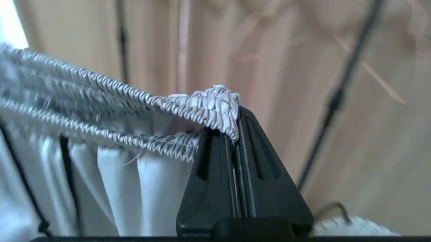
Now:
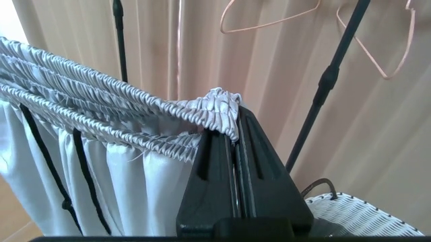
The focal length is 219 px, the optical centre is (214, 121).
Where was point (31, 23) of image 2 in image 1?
[37, 51]
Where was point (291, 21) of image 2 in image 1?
[293, 45]
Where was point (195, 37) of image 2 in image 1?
[198, 61]
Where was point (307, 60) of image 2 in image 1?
[310, 82]
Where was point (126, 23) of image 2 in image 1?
[129, 49]
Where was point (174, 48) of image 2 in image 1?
[176, 73]
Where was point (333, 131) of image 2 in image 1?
[340, 152]
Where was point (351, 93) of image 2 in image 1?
[357, 114]
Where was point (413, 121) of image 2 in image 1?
[422, 141]
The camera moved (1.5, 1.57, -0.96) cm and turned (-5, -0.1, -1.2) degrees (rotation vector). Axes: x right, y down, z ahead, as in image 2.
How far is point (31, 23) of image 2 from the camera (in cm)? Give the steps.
Match in image 1: (37, 51)
Lens distortion: small
Corrected for the turn = (37, 51) rotated by (5, 0.1, 1.2) degrees = (33, 26)
Parallax in y = 26 - 23 = 3 px, too small to triangulate
Estimated depth ≈ 113.0 cm
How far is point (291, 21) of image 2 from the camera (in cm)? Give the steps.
Match in image 1: (293, 45)
Lens distortion: small
Corrected for the turn = (293, 45) rotated by (5, 0.1, 1.2) degrees = (298, 25)
Parallax in x = 298 - 291 = 7 px, too small to triangulate
Estimated depth ≈ 62.6 cm
